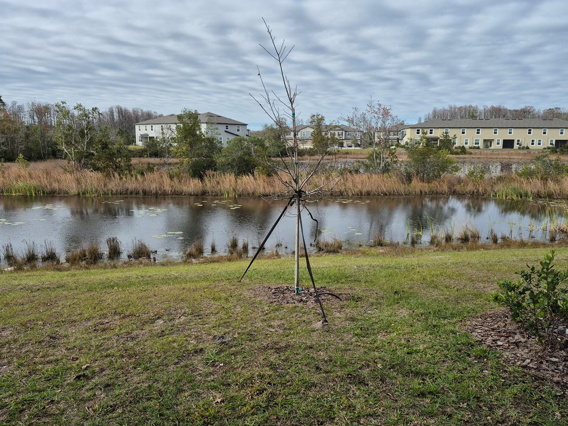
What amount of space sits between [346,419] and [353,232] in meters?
11.0

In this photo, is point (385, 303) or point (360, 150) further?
point (360, 150)

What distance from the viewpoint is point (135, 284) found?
6.23 m

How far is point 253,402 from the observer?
9.24 ft

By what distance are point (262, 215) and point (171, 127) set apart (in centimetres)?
5070

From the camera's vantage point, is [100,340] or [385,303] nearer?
[100,340]

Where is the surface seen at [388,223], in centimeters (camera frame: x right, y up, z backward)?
(392, -41, -1502)

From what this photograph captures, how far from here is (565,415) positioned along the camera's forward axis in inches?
107

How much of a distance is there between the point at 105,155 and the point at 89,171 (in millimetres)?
1669

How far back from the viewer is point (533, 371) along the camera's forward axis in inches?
127

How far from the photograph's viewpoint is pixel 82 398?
285cm

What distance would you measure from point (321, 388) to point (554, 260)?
6808 mm

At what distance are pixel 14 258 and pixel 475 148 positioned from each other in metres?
60.7

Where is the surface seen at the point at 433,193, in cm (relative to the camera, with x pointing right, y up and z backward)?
(870, 114, -2326)

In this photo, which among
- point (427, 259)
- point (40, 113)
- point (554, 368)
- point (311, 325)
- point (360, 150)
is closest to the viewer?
point (554, 368)

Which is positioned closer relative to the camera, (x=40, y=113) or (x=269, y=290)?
(x=269, y=290)

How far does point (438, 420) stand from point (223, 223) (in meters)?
12.7

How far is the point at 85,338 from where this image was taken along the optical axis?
12.5 ft

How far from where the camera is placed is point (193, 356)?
3.44 meters

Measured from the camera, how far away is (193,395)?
9.53 ft

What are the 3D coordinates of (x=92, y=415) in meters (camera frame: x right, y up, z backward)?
(-1.30, -1.38, -2.67)

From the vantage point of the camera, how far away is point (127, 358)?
339 centimetres

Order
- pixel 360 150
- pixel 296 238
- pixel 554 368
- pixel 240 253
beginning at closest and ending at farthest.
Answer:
pixel 554 368 → pixel 296 238 → pixel 240 253 → pixel 360 150
